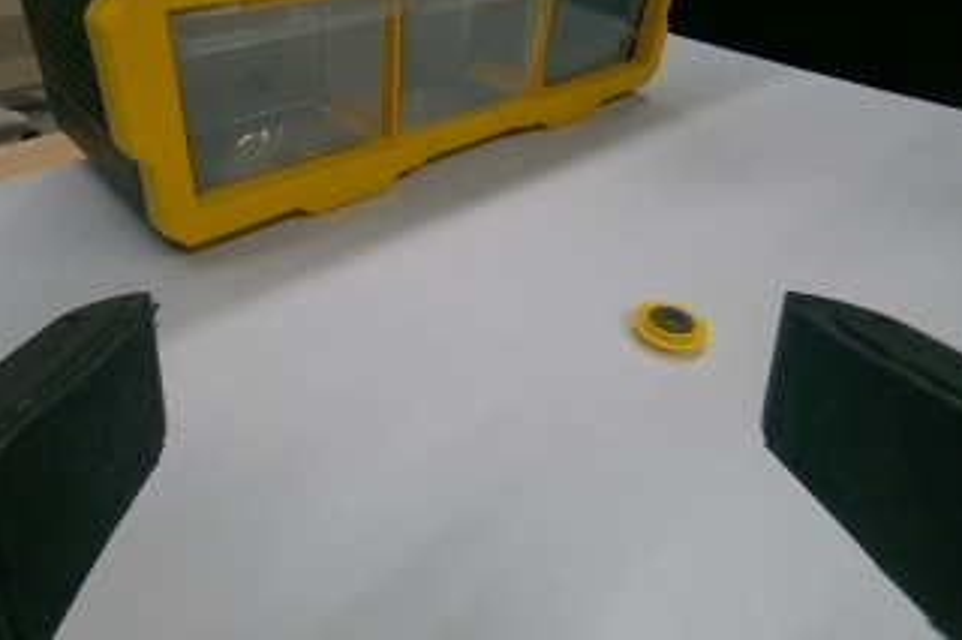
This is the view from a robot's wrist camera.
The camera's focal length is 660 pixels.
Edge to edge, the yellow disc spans 2.8 cm.
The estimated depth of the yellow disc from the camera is 26.3 cm.
